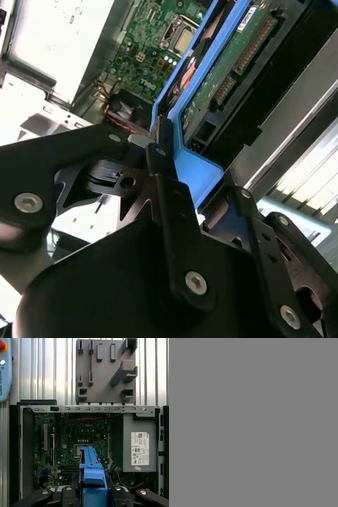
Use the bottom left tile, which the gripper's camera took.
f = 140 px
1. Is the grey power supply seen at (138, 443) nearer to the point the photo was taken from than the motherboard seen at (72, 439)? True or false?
true
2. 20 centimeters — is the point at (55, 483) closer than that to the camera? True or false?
false
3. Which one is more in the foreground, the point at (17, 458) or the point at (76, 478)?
the point at (76, 478)
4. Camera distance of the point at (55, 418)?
46.0 centimeters
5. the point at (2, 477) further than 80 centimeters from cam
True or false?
false
